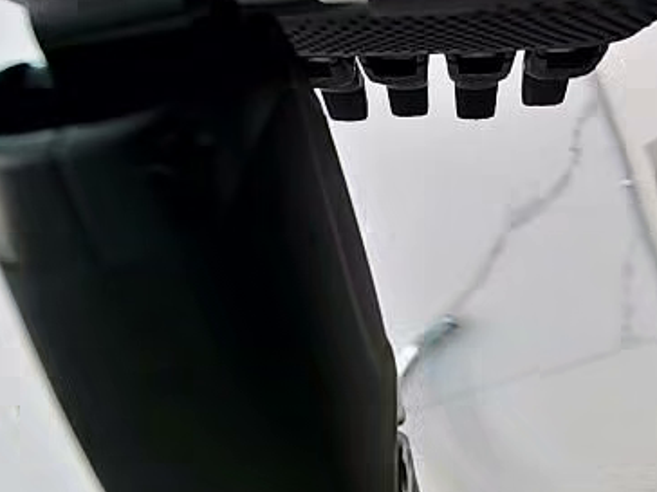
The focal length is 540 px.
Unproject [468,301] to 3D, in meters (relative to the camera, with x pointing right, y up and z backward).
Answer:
(0.141, -0.058, -0.539)

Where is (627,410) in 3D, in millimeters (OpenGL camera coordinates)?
(285, -160, -491)

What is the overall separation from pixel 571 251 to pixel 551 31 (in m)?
0.476

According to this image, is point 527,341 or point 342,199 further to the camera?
point 527,341

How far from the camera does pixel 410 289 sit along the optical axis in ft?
1.834

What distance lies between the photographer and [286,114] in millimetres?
58

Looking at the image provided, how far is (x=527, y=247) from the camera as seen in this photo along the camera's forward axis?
1.694 ft

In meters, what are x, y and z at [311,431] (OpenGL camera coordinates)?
(-0.002, -0.020, -0.063)

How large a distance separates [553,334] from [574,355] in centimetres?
2.9

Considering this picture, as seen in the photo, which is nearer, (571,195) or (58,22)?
(58,22)

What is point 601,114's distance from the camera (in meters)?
0.485

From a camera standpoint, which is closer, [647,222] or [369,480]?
[369,480]

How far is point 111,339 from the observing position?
0.179ft

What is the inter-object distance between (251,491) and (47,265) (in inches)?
1.23

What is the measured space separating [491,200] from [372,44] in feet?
1.552

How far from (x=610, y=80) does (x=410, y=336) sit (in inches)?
12.54

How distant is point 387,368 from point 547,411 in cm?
50.6

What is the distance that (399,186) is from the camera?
0.559m

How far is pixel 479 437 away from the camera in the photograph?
1.777 ft

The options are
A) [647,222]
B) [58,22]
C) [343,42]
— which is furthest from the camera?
[647,222]

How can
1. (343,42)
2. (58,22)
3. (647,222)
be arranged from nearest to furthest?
1. (58,22)
2. (343,42)
3. (647,222)

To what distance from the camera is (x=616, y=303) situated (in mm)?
489

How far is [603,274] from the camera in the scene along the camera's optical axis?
1.615 ft
